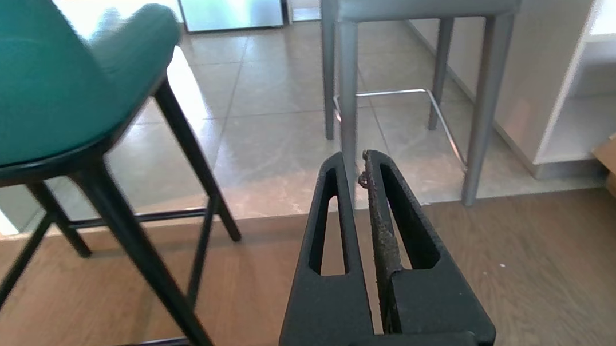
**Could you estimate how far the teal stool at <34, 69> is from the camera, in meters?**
Its depth is about 0.344 m.

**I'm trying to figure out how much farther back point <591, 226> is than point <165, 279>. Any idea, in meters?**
Looks like 0.371 m.

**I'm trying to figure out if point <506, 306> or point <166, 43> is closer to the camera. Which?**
I'd say point <166, 43>.

